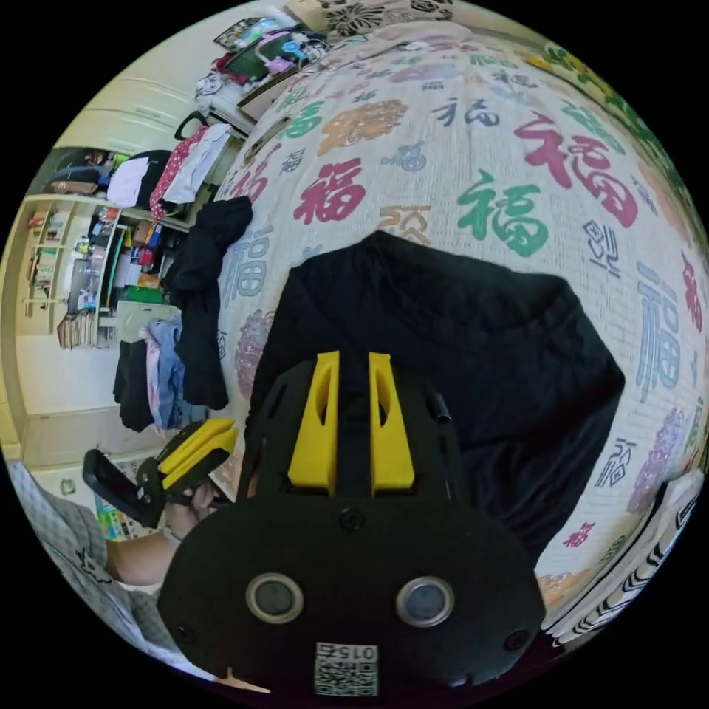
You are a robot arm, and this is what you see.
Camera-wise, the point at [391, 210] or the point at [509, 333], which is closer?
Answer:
point at [509, 333]
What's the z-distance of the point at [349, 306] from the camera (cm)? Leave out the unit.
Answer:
25.0
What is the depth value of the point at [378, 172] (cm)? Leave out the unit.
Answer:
23.6
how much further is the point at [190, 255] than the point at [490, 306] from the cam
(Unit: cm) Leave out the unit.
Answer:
16.6
